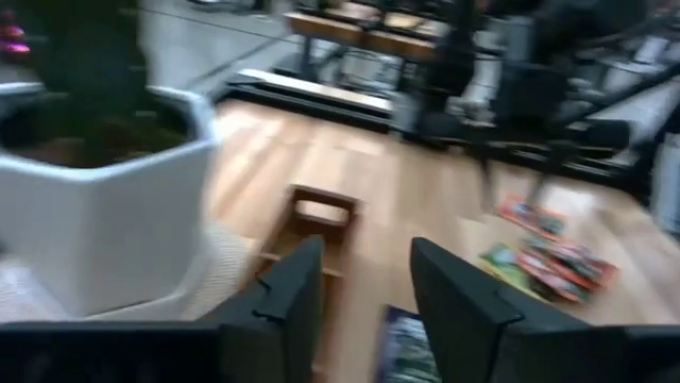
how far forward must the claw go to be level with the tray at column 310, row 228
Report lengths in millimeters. 215mm in the pointing direction.
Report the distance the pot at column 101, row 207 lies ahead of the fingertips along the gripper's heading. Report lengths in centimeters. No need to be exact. 6cm more.
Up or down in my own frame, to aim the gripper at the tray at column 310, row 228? It's down in the gripper's frame.
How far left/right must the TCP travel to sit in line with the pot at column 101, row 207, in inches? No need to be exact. Maybe 5in to the left.
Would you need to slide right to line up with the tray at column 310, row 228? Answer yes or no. No
